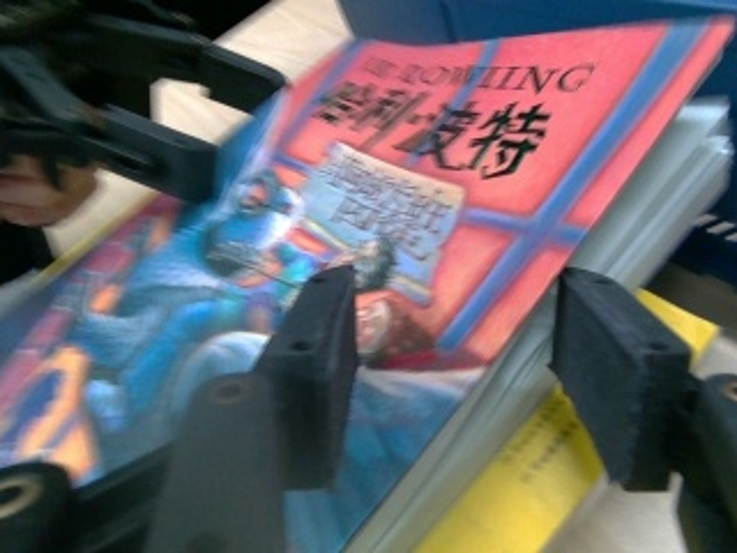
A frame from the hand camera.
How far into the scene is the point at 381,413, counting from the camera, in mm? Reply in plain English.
The point at 381,413 is at a depth of 112 millimeters.

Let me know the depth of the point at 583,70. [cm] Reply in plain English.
The point at 583,70 appears at a camera distance of 13.3 centimeters.

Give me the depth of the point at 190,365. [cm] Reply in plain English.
Measured from the camera, the point at 190,365 is 14.5 centimeters away.

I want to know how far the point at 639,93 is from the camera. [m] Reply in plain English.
From where the picture was taken, the point at 639,93 is about 0.116 meters away.

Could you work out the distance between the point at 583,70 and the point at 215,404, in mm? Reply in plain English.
The 3D distance between the point at 583,70 and the point at 215,404 comes to 127 millimeters.

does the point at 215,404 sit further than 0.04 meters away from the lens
Yes.

